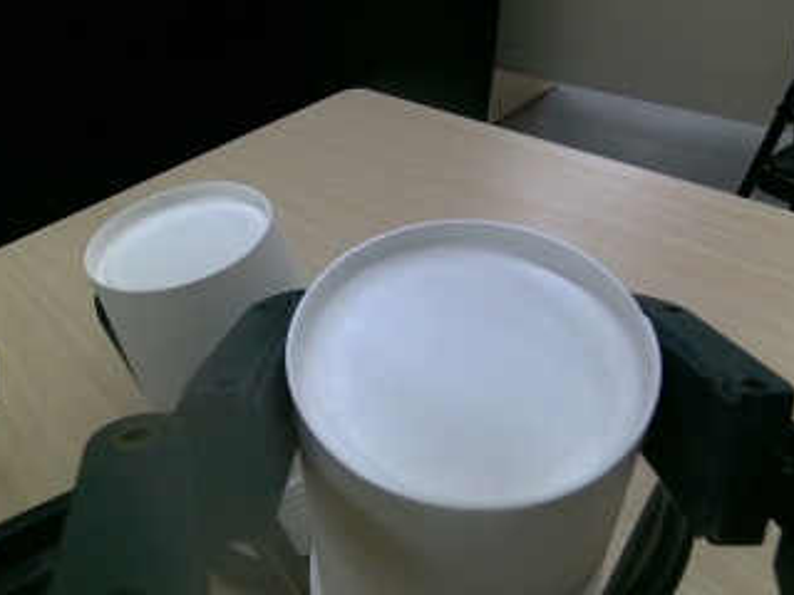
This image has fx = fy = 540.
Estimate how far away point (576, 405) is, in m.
0.076
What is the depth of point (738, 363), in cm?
7.5
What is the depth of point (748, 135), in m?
1.728
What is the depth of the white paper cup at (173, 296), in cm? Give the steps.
Real size ≈ 5.2 cm
Opposite edges: (113, 327), (284, 242)
Size in the image = √((284 − 113)² + (327 − 242)²) = 191 px
Depth = focal length × real size ÷ size in the image = 540 × 5.2 ÷ 191 = 14.7 cm
